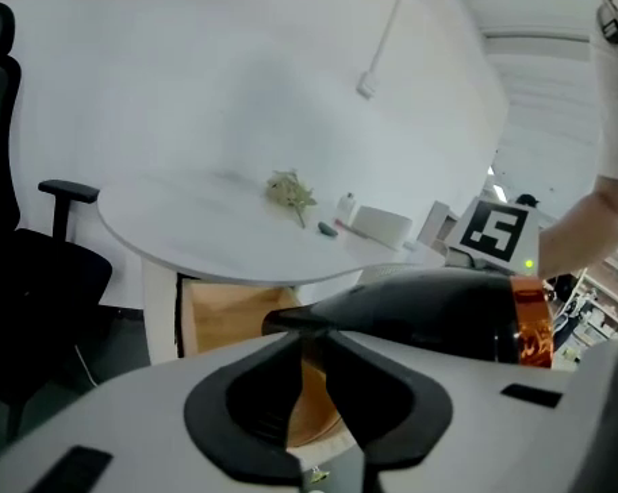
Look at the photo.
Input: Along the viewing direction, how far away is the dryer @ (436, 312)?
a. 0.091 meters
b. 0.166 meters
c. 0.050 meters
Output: a
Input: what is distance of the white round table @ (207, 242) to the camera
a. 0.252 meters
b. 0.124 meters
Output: a
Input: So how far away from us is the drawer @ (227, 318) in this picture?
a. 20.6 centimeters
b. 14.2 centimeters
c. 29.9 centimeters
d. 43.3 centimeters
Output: d
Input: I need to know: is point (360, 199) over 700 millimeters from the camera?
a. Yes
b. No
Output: a
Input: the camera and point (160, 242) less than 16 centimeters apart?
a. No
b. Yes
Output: a
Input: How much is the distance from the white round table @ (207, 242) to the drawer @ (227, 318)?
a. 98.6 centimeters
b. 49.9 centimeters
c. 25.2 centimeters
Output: c
